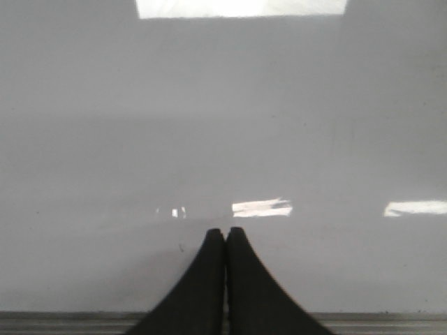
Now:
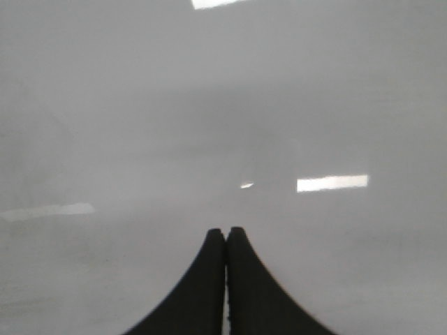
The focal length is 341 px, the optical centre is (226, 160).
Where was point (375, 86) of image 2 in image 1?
out of view
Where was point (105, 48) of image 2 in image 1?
out of view
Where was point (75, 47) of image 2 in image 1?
out of view
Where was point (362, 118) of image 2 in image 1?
out of view
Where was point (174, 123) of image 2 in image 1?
out of view
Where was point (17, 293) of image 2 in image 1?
out of view
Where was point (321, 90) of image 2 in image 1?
out of view
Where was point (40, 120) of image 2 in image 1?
out of view
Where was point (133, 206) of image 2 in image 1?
out of view
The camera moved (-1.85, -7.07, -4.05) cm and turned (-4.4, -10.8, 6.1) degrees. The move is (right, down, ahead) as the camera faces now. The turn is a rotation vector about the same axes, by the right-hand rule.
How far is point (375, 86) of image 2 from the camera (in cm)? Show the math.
Same point in image 1: out of view, so can't triangulate
Depth ≈ 17.4 cm
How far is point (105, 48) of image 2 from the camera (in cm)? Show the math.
Same point in image 1: out of view, so can't triangulate
Depth ≈ 19.6 cm
